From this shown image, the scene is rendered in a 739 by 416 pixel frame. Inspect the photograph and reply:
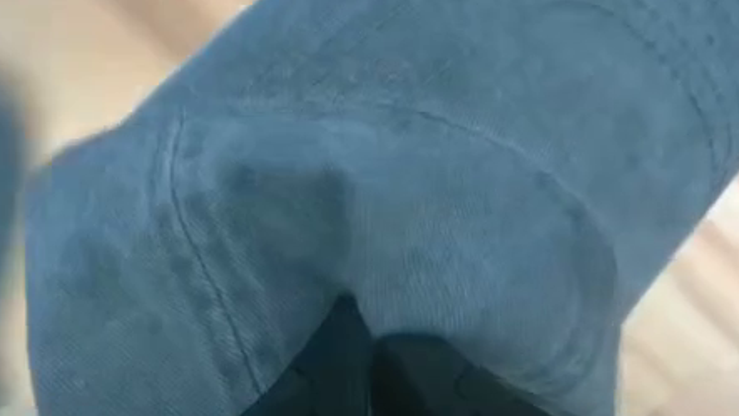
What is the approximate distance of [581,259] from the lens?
0.437 ft

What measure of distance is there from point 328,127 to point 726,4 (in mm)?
109

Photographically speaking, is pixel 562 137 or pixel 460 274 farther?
pixel 562 137

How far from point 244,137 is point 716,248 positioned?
9.43 inches

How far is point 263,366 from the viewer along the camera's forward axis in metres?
0.112

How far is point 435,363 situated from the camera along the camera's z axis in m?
0.076

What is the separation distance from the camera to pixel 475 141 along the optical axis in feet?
0.437

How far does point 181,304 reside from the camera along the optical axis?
0.115 metres

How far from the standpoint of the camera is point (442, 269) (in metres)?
0.115

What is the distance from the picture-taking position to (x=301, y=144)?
124 millimetres

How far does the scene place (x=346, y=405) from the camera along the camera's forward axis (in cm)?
6.2

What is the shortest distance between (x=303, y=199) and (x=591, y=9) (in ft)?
0.288

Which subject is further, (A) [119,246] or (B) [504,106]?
(B) [504,106]

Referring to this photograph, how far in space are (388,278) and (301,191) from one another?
0.027 meters

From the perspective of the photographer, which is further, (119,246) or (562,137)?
(562,137)

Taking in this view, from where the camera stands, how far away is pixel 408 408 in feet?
0.234

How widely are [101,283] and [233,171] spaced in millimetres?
40

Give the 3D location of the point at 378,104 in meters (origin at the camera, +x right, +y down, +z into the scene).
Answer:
(0.002, -0.025, 0.134)

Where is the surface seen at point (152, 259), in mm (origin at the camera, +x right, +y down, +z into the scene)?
(-48, 11, 116)

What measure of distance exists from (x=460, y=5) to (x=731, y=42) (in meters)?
0.073

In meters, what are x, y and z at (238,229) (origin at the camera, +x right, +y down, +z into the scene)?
(-0.029, 0.005, 0.117)
